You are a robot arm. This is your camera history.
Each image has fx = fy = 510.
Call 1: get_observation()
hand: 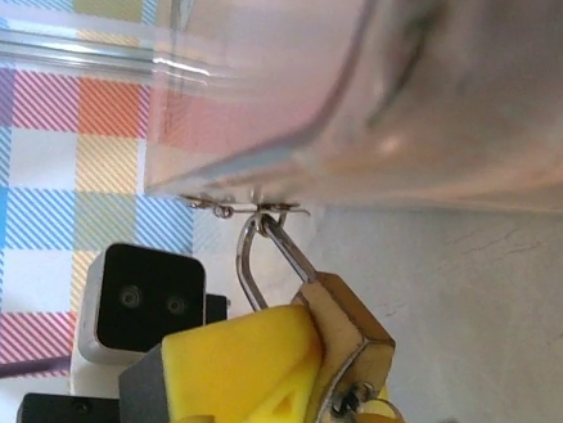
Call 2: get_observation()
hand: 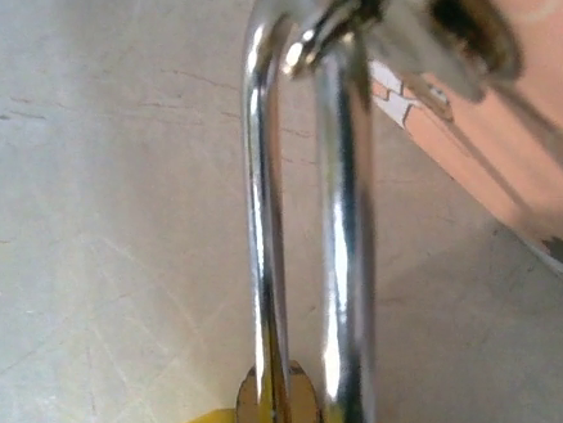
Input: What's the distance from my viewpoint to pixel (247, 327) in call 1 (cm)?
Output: 11.1 centimetres
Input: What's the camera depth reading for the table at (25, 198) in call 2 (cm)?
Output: 10.2 centimetres
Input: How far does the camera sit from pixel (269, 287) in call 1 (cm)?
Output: 35.1 centimetres
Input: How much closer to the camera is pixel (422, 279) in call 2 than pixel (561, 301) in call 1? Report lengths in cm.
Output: 3.3 centimetres
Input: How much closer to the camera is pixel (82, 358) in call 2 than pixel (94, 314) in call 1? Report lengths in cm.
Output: 7.2 centimetres
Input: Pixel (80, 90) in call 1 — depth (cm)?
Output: 76.9 centimetres
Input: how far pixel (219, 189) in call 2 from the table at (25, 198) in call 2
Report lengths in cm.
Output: 4.1 centimetres
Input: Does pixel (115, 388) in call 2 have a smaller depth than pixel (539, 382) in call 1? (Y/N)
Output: Y
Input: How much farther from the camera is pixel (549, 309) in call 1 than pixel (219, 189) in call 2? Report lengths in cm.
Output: 3.0 centimetres
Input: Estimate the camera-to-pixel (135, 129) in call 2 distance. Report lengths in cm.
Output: 9.9 centimetres
